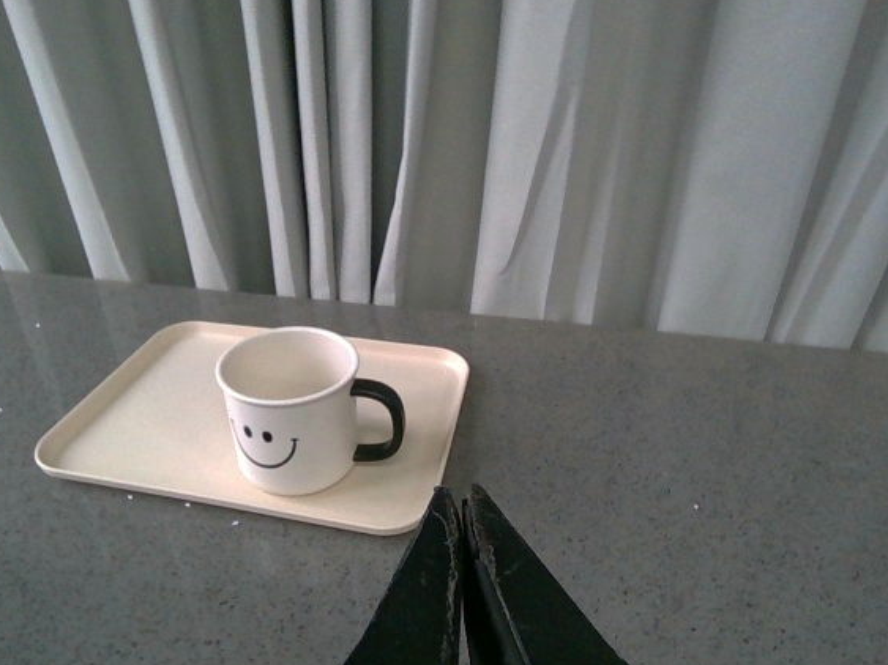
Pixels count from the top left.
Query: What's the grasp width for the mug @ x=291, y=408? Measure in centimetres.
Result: I'd say 10.5 centimetres.
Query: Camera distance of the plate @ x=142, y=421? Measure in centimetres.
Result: Close to 50.8 centimetres.
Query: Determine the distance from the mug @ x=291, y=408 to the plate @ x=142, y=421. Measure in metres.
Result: Best guess: 0.195 metres.
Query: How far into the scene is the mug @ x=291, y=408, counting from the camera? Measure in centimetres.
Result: 37.8 centimetres, roughly.
